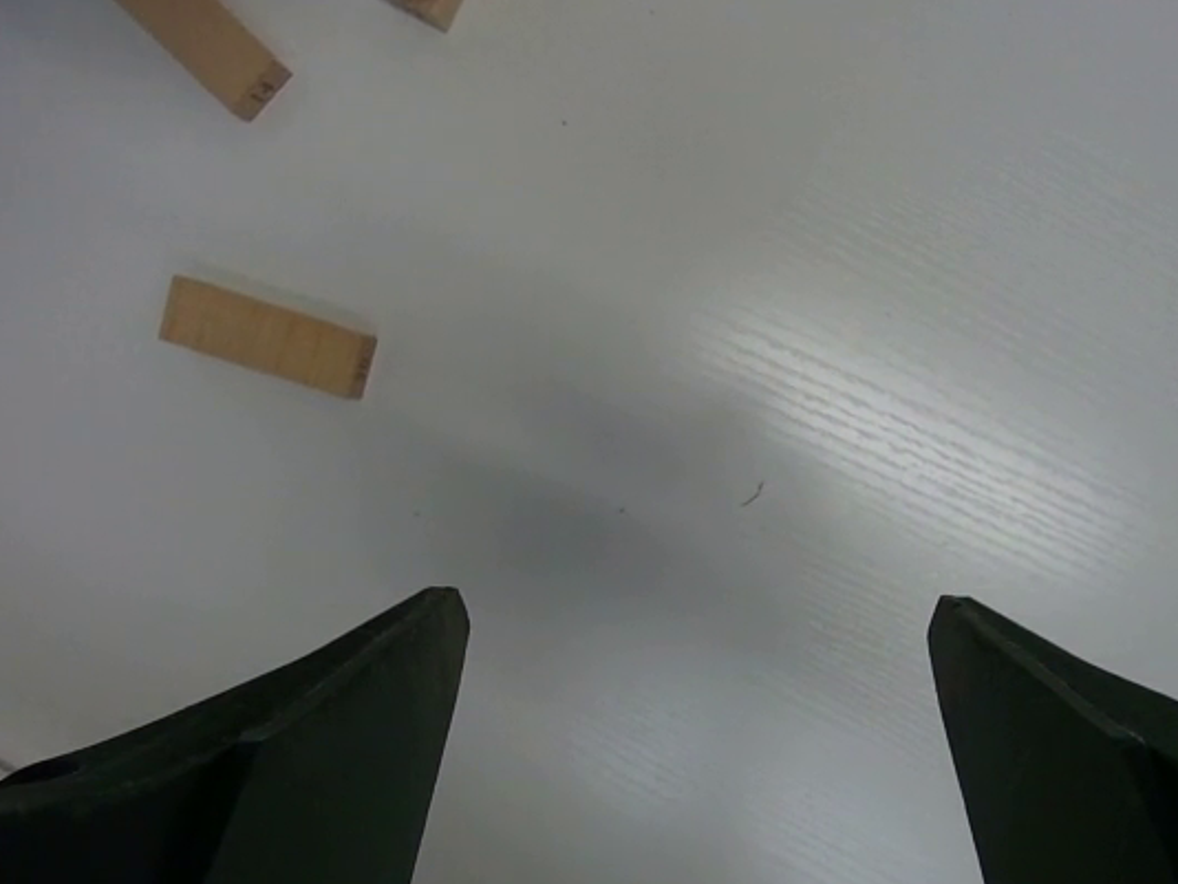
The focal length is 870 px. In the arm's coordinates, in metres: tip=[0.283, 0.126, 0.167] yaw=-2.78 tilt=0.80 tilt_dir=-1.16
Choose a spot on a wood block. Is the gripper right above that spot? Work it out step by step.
Wood block: pixel (245, 331)
Going straight down, the gripper lands at: (720, 522)
Gap right in the picture ~ -0.174 m
Gap up in the picture ~ 0.072 m
Picture right, in the arm's axes = (cos(yaw), sin(yaw)) = (cos(-2.78), sin(-2.78)) = (-0.935, -0.354)
Picture up, in the arm's axes = (-sin(yaw), cos(yaw)) = (0.354, -0.935)
Move = gap right * picture right + gap up * picture up = -0.174 * (-0.935, -0.354) + 0.072 * (0.354, -0.935) = (0.188, -0.006) m
Goal = tip + move = (0.283, 0.126) + (0.188, -0.006) = (0.471, 0.120) m
Distance to move = sqrt(0.188**2 + (-0.006)**2) = 0.188 m
Lined up (within 0.02 m)? 0.188 >= 0.02, so no
